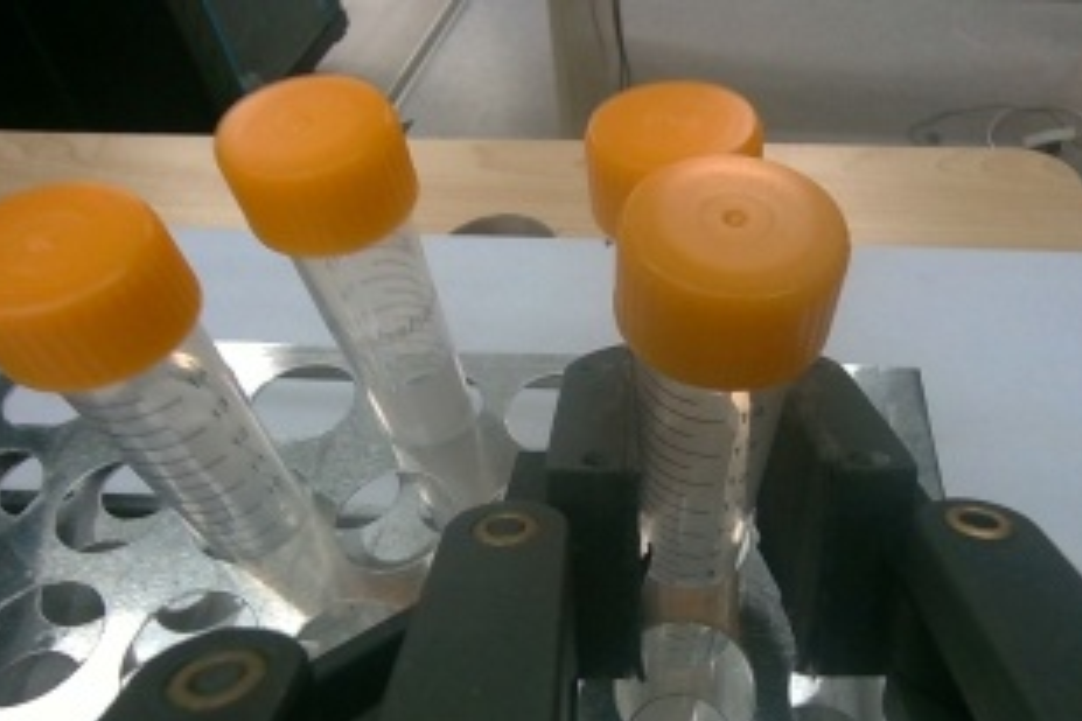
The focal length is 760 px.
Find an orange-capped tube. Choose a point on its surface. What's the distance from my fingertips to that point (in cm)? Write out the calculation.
Where the fingertips would meet: pixel (703, 464), depth ~ 11.2 cm
Orange-capped tube: pixel (674, 120), depth ~ 8.9 cm
Forward = object depth - fingertip depth = 8.9 - 11.2 = -2.3 cm
Right of the fingertips ~ -0.5 cm
Down from the fingertips ~ -4.2 cm
Straight-line distance = sqrt(forward**2 + right**2 + down**2) = sqrt((-2.3)**2 + (-0.5)**2 + (-4.2)**2) = 4.8 cm
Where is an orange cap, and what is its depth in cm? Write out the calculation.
Location: (733, 236)
Edge pixels: (733, 159), (733, 390)
Apparent span = 390 - 159 = 231 px
Real span ~ 1.9 cm
Distance = focal length * real span / apparent span = 760 * 1.9 / 231 = 6.3 cm
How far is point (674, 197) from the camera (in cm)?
6.0
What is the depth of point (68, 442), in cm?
13.0
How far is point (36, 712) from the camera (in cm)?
10.1
